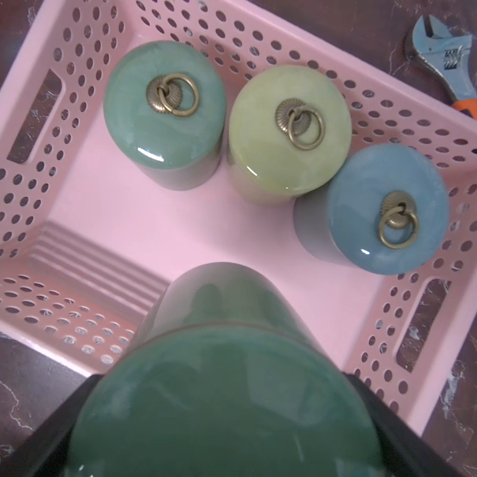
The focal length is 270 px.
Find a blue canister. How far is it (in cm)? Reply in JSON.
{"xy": [386, 210], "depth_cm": 16.3}
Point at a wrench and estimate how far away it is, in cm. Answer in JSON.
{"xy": [448, 62], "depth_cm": 25.3}
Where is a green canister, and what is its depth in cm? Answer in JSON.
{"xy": [163, 107], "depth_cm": 16.3}
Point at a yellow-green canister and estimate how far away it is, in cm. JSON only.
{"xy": [289, 128], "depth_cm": 15.8}
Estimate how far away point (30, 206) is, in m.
0.228
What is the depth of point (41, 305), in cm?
20.9
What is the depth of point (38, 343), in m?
0.174
